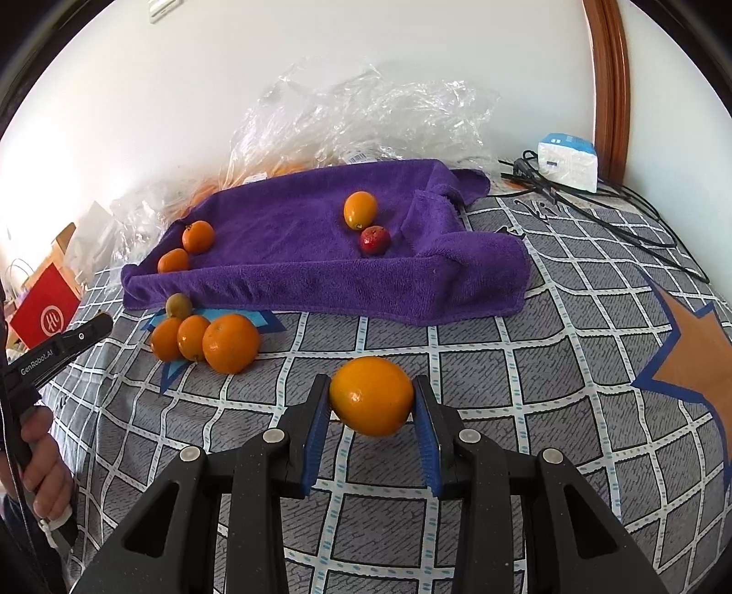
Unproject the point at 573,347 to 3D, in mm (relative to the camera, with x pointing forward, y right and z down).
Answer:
(125, 110, 20)

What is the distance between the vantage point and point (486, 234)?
15.7 centimetres

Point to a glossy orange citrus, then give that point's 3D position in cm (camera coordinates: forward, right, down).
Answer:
(372, 395), at (10.0, 0.0, 3.1)

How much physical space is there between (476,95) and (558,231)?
24.6 centimetres

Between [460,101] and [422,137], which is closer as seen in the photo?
[460,101]

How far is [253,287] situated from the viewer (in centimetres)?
18.9

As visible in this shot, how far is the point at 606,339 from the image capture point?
0.127m

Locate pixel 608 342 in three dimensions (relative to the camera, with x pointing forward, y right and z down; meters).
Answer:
(0.125, 0.143, 0.018)

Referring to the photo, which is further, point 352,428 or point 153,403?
point 153,403

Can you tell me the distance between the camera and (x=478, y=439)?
2.90 inches

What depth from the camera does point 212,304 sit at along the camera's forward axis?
0.212m

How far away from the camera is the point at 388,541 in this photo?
0.287ft

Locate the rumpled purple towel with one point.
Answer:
[298,256]

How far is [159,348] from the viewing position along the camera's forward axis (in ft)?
0.565

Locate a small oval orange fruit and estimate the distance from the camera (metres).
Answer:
(360, 209), 0.239 metres

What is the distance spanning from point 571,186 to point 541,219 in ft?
0.452

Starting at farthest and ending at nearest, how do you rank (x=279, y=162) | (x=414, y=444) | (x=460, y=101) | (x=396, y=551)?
1. (x=279, y=162)
2. (x=460, y=101)
3. (x=414, y=444)
4. (x=396, y=551)

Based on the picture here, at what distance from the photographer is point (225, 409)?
0.147 m

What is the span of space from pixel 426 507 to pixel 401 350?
0.282 feet

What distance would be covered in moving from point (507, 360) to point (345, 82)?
0.456m
